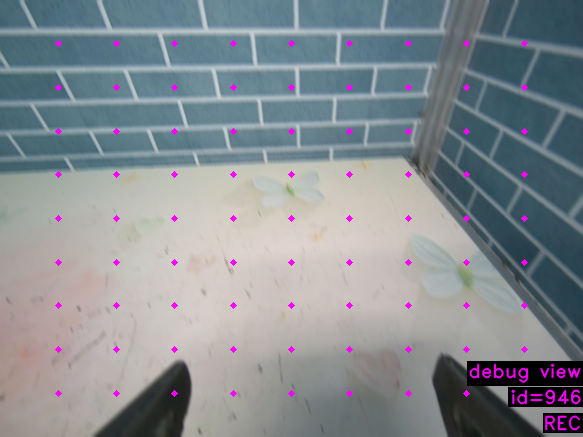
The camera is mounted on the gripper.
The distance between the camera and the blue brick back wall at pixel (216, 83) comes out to 404 mm.
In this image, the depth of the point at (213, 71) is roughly 394 mm.
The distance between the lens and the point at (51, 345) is 212 mm.
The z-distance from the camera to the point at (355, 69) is 395 mm.
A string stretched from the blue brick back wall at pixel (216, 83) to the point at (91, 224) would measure 253 mm.
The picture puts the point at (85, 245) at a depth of 301 mm.
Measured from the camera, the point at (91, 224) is 330 mm away.
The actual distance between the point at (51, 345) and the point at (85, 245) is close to 119 mm.
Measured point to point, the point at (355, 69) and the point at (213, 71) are 218 mm apart.
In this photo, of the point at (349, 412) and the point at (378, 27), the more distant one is the point at (378, 27).
